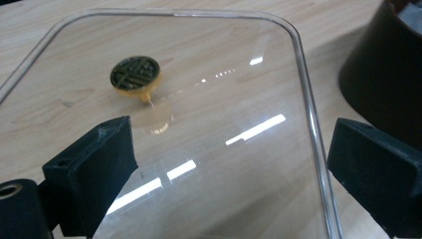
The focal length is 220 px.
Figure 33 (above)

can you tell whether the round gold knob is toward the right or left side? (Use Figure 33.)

left

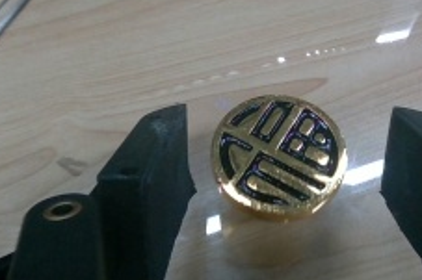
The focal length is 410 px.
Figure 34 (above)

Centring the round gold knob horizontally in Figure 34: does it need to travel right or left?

left

